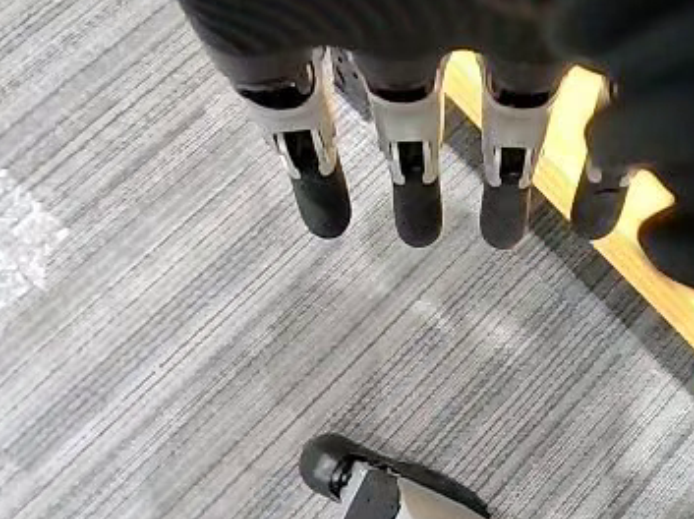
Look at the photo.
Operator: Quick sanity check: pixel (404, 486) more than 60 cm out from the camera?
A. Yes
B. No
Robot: B
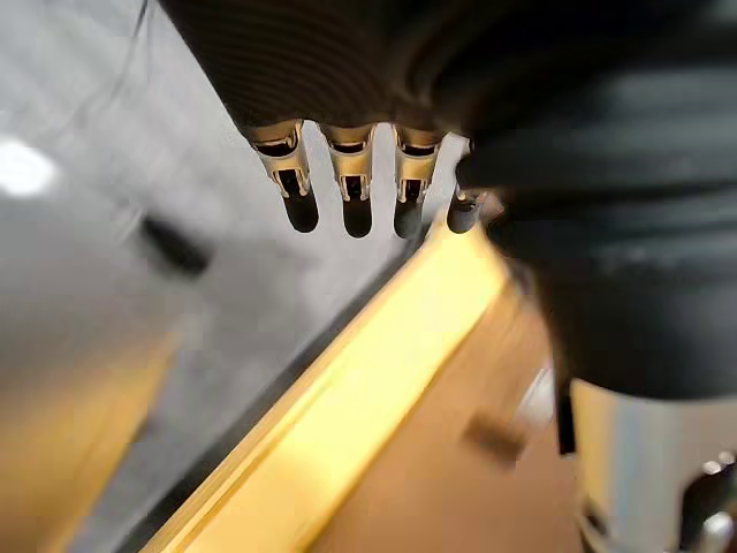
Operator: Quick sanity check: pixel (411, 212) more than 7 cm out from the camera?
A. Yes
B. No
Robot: A
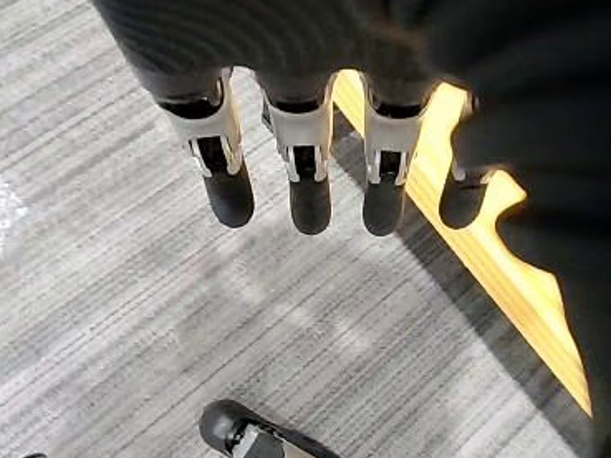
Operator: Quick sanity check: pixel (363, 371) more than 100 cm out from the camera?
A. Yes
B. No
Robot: B
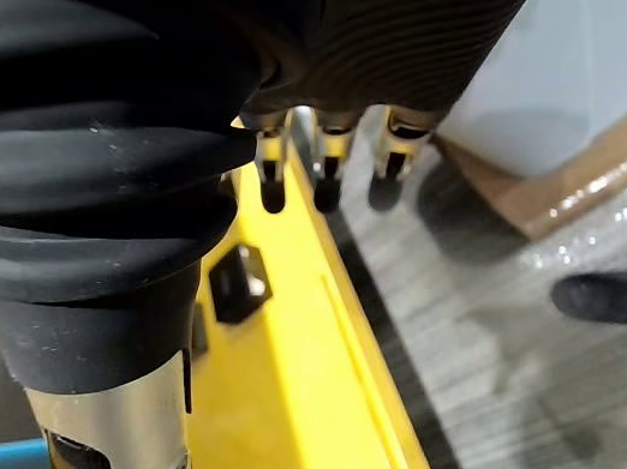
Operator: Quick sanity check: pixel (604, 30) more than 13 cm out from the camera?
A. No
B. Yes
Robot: B
